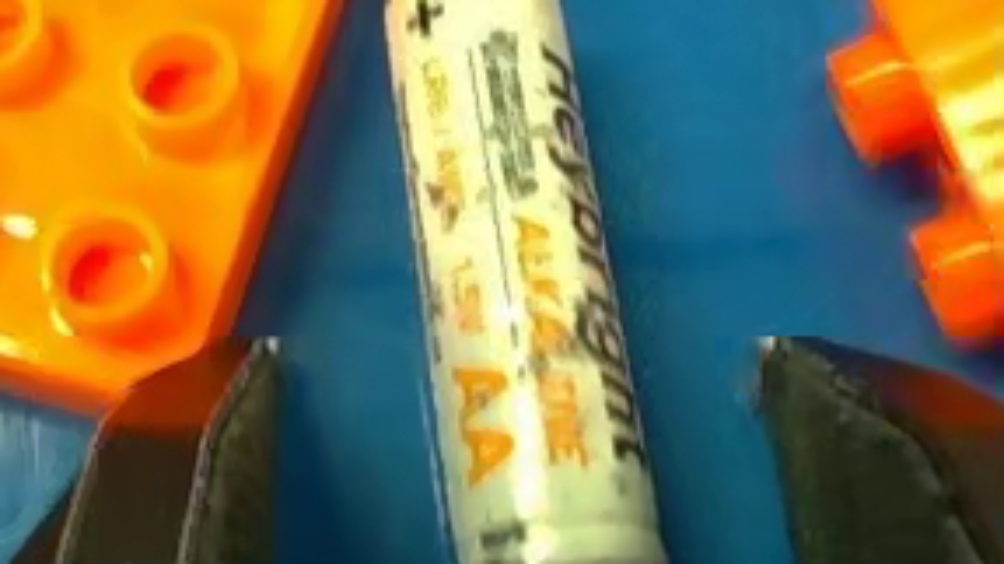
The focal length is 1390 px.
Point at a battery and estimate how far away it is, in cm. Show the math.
Location: (543, 453)
Endpoints: (425, 288), (608, 256)
Span in the image = sqrt((608 - 425)^2 + (288 - 256)^2) = 186 px
Actual span: about 1.4 cm
Depth = focal length * actual span / span in the image = 1390 * 1.4 / 186 = 10.5 cm
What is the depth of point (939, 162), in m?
0.115
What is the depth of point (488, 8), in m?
0.112
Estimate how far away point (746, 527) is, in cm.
10.5
